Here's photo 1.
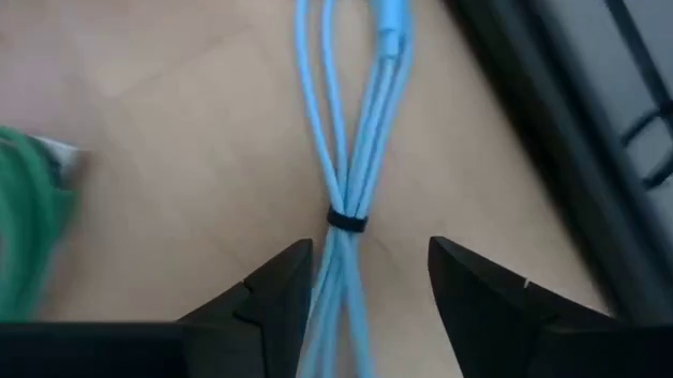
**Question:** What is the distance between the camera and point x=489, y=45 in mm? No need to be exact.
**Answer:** 118 millimeters

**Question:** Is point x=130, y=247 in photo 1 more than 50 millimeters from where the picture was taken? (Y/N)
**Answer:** Y

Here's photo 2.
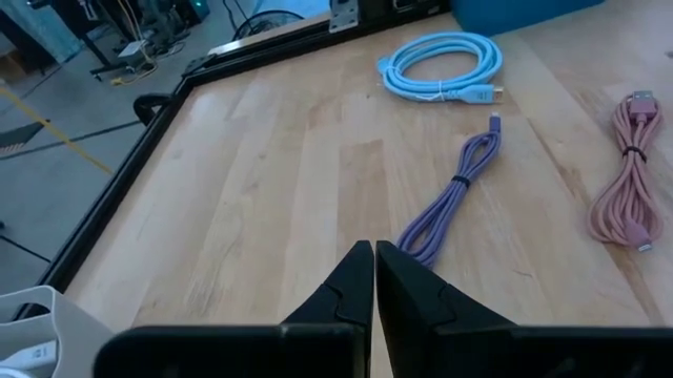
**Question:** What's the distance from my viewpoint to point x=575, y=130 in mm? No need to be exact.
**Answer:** 298 millimeters

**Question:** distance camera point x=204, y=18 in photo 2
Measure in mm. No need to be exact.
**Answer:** 4664 millimeters

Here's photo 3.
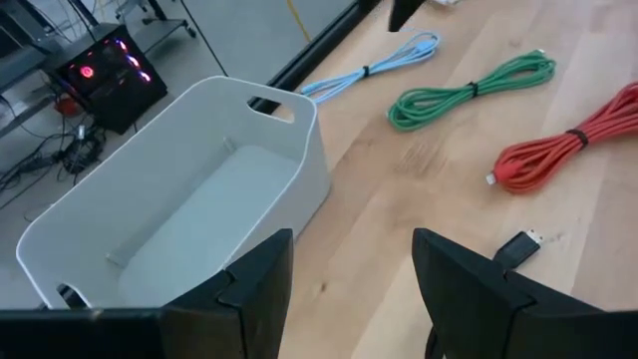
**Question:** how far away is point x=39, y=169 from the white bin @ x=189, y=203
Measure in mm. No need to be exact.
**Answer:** 2452 millimeters

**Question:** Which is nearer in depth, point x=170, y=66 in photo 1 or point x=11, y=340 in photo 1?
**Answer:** Point x=11, y=340 in photo 1

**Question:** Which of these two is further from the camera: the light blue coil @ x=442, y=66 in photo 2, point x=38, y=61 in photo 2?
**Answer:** Point x=38, y=61 in photo 2

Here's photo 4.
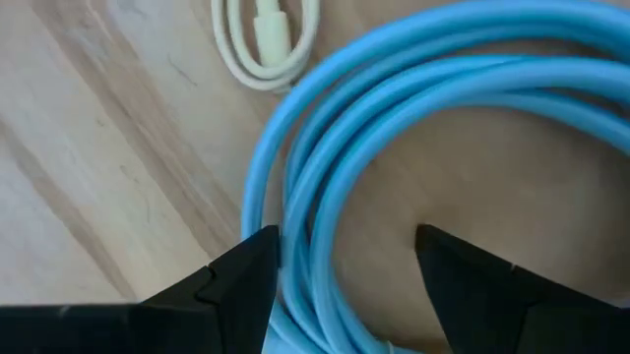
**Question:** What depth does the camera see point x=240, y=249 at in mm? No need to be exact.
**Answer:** 86 millimeters

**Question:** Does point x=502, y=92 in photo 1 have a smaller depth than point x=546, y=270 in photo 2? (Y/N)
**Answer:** Y

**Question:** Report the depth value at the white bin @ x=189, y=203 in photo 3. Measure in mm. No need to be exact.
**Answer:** 308 millimeters

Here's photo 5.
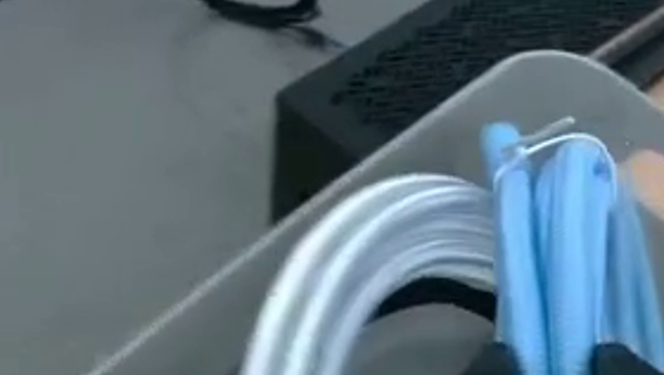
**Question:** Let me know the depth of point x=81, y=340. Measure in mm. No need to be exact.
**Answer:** 1060 millimeters

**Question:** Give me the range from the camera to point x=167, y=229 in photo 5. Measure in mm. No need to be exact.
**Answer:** 1170 millimeters

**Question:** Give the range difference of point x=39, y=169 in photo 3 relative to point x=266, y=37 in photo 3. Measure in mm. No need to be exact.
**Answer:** -422 millimeters

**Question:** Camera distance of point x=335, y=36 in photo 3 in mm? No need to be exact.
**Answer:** 424 millimeters

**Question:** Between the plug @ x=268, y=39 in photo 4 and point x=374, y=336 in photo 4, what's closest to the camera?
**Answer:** The plug @ x=268, y=39 in photo 4

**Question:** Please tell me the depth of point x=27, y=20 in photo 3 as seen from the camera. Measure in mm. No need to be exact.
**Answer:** 1851 millimeters

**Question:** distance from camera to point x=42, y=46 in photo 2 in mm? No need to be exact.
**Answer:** 4553 millimeters

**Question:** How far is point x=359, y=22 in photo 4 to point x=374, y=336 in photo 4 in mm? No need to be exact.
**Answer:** 108 millimeters

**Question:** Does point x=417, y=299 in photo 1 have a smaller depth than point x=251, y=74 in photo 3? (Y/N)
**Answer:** Y

